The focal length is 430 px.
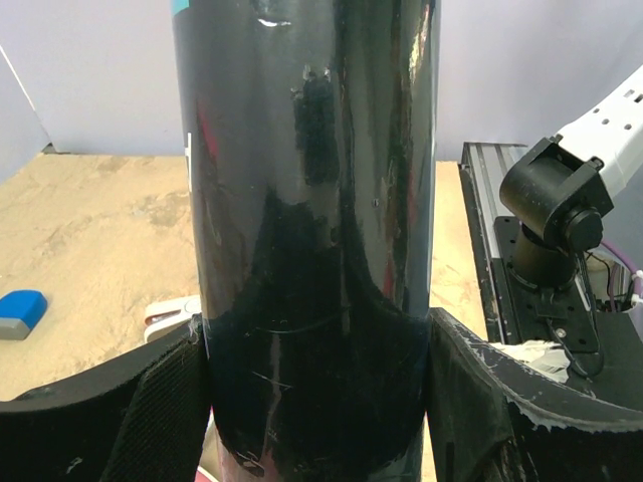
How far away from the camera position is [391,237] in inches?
3.71

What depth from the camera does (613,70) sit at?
580mm

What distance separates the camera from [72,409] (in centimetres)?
7.0

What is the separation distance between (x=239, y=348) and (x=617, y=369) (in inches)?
15.35

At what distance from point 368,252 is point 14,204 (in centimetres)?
72.0

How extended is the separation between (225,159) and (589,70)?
2.213 feet

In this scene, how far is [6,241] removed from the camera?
0.585 metres

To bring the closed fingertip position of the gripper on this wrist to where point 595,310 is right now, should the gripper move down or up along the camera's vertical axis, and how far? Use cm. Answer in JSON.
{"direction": "down", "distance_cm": 3.9}

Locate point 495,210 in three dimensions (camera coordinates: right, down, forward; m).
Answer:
(0.231, -0.040, 0.554)

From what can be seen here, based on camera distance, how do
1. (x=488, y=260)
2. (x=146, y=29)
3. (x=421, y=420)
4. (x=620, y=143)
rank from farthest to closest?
(x=146, y=29) → (x=488, y=260) → (x=620, y=143) → (x=421, y=420)

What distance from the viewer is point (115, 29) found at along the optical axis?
66.5 cm

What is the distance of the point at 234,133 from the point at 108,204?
24.34 inches

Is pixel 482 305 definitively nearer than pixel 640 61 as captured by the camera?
Yes

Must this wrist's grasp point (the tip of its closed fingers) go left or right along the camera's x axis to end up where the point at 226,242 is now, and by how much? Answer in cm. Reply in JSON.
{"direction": "left", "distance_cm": 2.4}

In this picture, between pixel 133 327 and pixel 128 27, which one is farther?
pixel 128 27

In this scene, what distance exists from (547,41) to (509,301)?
38.5cm

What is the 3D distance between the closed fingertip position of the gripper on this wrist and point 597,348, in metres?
0.340

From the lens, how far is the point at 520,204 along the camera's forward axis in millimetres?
375

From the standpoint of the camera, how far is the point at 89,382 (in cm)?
8.7

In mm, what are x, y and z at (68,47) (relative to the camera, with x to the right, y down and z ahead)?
(-389, -299, 696)

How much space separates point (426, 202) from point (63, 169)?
767 millimetres

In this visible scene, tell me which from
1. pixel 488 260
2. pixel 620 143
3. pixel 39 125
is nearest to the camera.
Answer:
pixel 620 143

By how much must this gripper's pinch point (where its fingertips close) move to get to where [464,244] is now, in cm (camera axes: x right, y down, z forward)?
(17.1, -2.2, 36.6)

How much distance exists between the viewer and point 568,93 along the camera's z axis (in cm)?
61.0

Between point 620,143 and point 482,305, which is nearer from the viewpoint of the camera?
point 620,143

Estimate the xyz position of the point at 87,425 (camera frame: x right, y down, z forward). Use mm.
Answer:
(-38, 30, 72)

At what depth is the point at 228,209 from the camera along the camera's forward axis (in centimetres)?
9.3
